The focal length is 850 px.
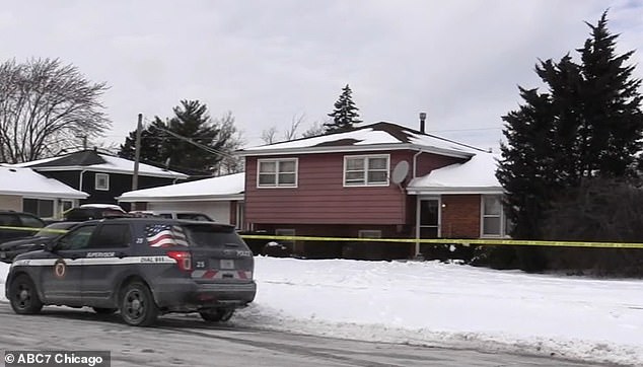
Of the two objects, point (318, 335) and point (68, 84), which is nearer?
point (318, 335)

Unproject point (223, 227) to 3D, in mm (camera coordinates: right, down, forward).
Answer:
(-1573, 709, 13703)

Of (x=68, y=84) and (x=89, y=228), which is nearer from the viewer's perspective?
(x=89, y=228)

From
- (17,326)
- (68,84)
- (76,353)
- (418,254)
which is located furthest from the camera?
(68,84)

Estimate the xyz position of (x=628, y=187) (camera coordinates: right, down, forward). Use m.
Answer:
(8.08, 0.09, 22.44)

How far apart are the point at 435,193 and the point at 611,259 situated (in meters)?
9.40

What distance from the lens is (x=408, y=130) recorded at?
36.1 meters

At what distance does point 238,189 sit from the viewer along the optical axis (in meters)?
38.0

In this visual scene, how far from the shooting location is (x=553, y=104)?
25.2 meters

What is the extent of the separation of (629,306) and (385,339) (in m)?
4.73

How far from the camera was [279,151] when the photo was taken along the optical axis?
34125mm

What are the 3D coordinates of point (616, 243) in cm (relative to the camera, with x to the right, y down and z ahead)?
(727, 149, 2105)

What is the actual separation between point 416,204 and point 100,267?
19.5 meters

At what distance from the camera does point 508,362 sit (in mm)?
10719

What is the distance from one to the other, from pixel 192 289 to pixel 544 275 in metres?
13.2

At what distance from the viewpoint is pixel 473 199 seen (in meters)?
30.5

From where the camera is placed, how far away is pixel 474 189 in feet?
97.2

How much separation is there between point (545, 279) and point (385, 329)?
9063 mm

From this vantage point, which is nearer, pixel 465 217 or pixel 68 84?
pixel 465 217

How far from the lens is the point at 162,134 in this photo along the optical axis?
3073 inches

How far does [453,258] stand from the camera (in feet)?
90.8

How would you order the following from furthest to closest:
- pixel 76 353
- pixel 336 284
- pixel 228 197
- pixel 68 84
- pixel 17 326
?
1. pixel 68 84
2. pixel 228 197
3. pixel 336 284
4. pixel 17 326
5. pixel 76 353

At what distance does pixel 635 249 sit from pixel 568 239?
1.72 meters
